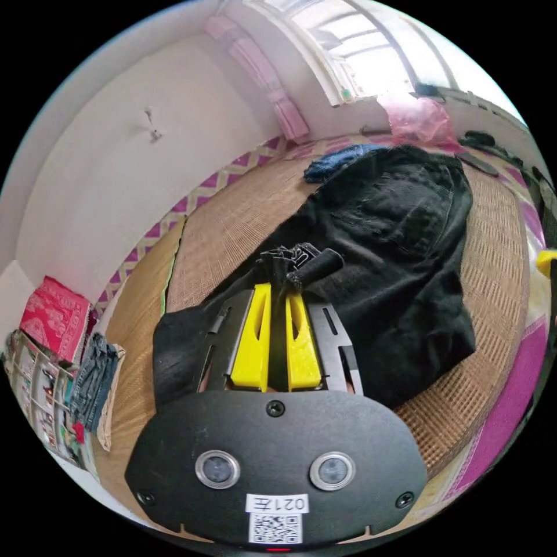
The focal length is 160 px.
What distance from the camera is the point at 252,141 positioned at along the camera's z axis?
5.147 feet

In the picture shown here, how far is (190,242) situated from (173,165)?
4.203ft

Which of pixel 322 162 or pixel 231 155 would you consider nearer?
pixel 322 162

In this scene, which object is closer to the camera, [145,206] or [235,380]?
[235,380]

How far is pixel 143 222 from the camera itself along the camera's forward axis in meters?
1.469

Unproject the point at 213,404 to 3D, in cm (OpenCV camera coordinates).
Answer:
(-2.4, 4.3, 4.6)

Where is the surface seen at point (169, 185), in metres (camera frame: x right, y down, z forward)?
(-1.266, -1.146, 1.429)

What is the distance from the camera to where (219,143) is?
1.425 metres

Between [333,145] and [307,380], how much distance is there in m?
1.692

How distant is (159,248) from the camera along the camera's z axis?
1.387 metres

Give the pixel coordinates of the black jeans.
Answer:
(400, 243)

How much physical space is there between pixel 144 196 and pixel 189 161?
2.164 feet

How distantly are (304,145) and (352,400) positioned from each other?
7.504ft

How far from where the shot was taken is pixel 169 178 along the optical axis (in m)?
1.387

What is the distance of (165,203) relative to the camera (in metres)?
1.518

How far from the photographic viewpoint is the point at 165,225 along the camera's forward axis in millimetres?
1658

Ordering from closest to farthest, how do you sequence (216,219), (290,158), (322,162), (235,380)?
(235,380) < (322,162) < (216,219) < (290,158)

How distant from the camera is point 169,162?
49.90 inches
